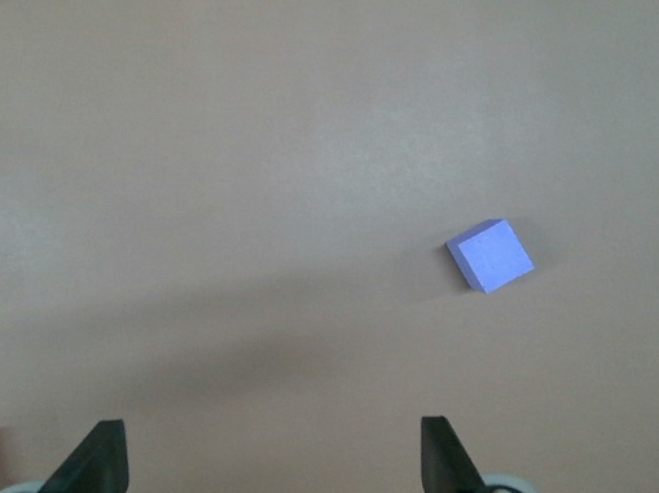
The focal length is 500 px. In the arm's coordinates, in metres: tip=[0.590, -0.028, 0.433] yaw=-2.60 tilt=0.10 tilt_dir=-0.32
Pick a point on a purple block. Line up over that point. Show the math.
Purple block: pixel (491, 256)
Spot straight below the gripper: (320, 278)
Error right in the picture ≈ 0.184 m
Error up in the picture ≈ 0.028 m
Picture right, in the arm's axes = (cos(yaw), sin(yaw)) = (cos(-2.60), sin(-2.60)) = (-0.857, -0.516)
Picture up, in the arm's axes = (-sin(yaw), cos(yaw)) = (0.516, -0.857)
Move = error right × picture right + error up × picture up = 0.184 × (-0.857, -0.516) + 0.028 × (0.516, -0.857) = (-0.143, -0.119) m
Goal = tip + move = (0.590, -0.028) + (-0.143, -0.119) = (0.447, -0.147) m
Length of the move = √((-0.143)² + (-0.119)²) = 0.186 m
Already lined up (within 0.02 m)? 0.186 ≥ 0.02, so no
